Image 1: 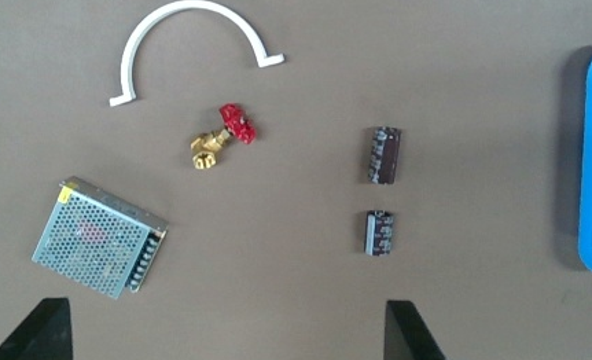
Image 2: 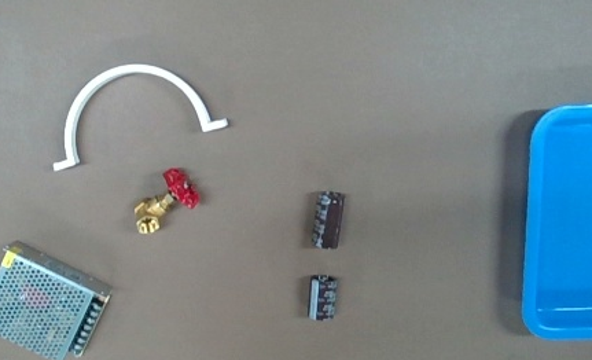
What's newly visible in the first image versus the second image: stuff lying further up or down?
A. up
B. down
B
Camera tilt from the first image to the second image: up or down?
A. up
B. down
A
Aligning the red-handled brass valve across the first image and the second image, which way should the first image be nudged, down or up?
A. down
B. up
A
